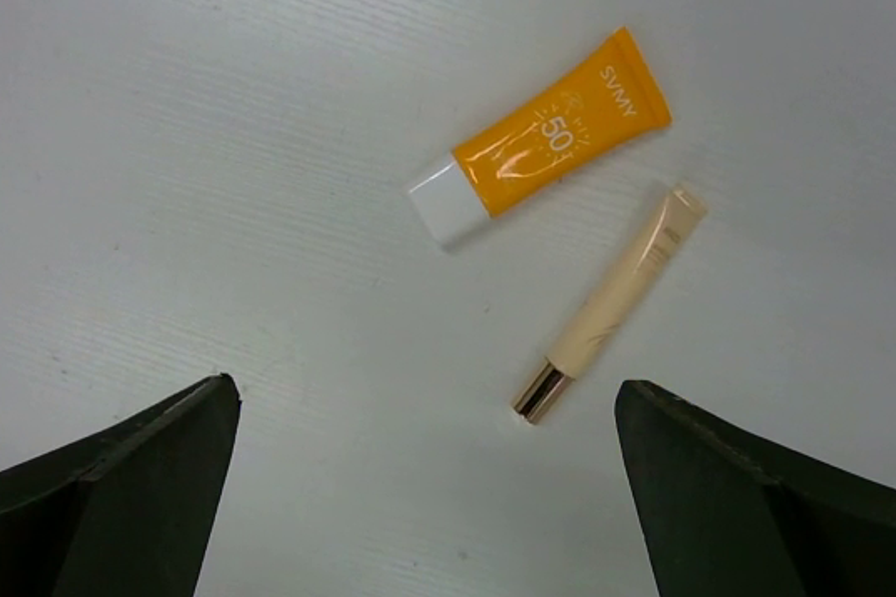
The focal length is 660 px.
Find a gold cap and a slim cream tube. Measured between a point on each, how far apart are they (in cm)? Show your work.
Gold cap: pixel (549, 386), depth ≈ 30.1 cm
Slim cream tube: pixel (631, 277), depth ≈ 28.8 cm
Offset in the image plane ≈ 5.9 cm
Depth offset = 30.1 - 28.8 = 1.3 cm
Total distance = √(offset in the image plane² + depth offset²) = √(5.9² + 1.3²) = 6.0 cm
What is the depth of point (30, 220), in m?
0.318
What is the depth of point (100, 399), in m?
0.333
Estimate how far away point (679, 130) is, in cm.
28.8
